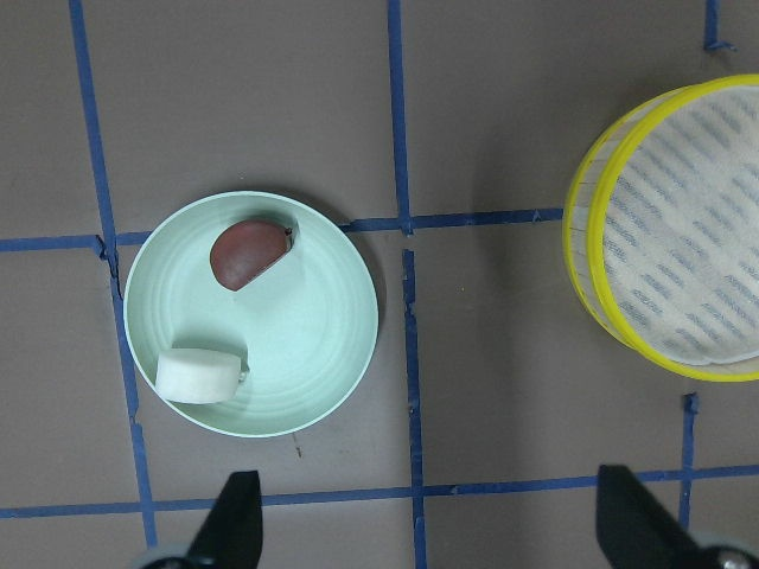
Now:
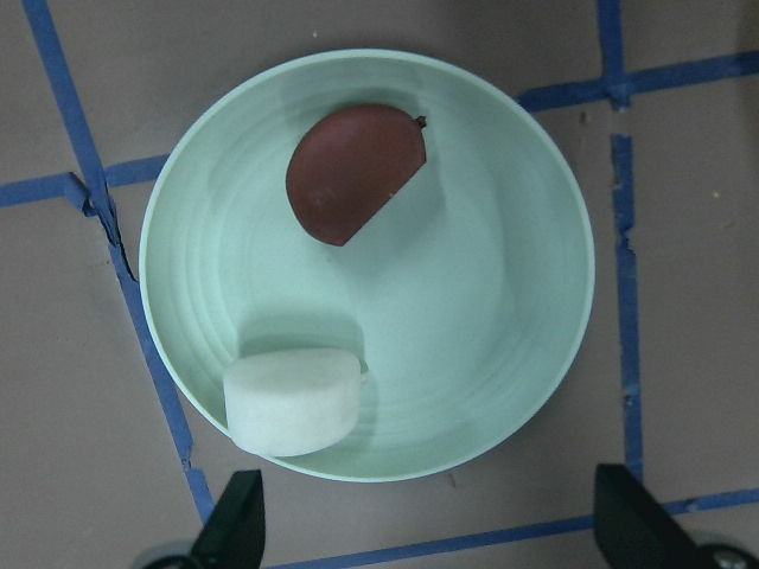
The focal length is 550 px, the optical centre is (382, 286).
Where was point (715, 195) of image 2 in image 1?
[460, 289]
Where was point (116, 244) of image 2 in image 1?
[115, 277]
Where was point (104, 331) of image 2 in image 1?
[98, 327]
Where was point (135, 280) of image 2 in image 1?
[121, 299]
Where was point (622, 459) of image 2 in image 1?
[408, 450]
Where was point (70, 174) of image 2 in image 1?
[96, 236]
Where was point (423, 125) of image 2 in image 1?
[289, 232]
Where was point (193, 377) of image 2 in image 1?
[145, 358]
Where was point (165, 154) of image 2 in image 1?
[150, 231]
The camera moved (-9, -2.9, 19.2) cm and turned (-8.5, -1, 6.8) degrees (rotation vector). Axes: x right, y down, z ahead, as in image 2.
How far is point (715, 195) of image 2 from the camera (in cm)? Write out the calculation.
Match in image 1: (460, 289)
Lens distortion: small
Corrected for the turn = (460, 289) rotated by (8.5, 1, -6.8) degrees = (466, 197)
Parallax in x = 466 − 715 = -249 px
Pixels from centre = 466 − 382 = 84 px
Depth = (focal length × move right − pixels from centre × move ahead) / parallax = (550 × (-9) − 84 × 19.2) / (-249) = (-4950 − 1612.8) / (-249) = -6562.8 / (-249) = 26.4 cm
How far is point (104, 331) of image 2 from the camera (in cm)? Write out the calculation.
Match in image 1: (98, 327)
Lens distortion: small
Corrected for the turn = (98, 327) rotated by (8.5, 1, -6.8) degrees = (113, 278)
Parallax in y = 278 − 331 = -53 px
Pixels from centre = 278 − 286 = -8 px
Depth = (focal length × move down − pixels from centre × move ahead) / parallax = (550 × (-2.9) − (-8) × 19.2) / (-53) = (-1595 − (-153.6)) / (-53) = -1441.4 / (-53) = 27.2 cm
